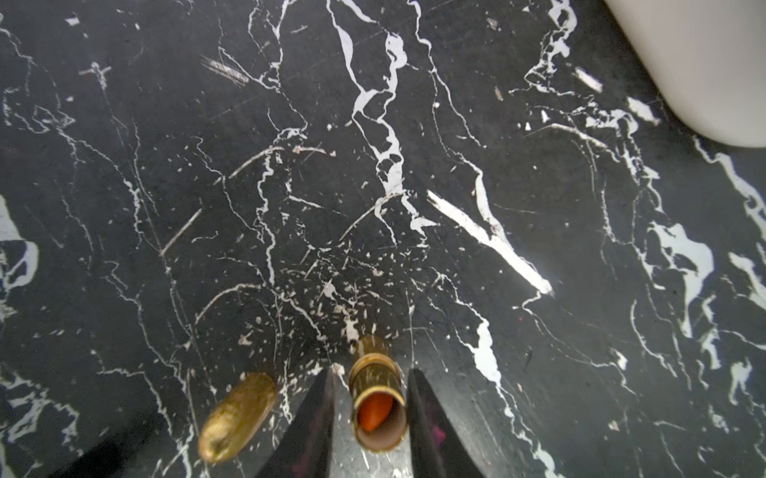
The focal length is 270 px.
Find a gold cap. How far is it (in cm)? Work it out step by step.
Pixel: (236, 418)
Endpoints: (219, 403), (255, 433)
Size in pixels = sqrt((255 - 219)**2 + (433 - 403)**2) = 47 px
True size ~ 1.8 cm
Depth = focal length * true size / size in pixels = 270 * 1.8 / 47 = 10.3 cm
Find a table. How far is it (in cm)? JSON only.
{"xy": [415, 124], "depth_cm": 14.7}
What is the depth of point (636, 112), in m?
0.155
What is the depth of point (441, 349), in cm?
13.3
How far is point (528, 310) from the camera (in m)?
0.138
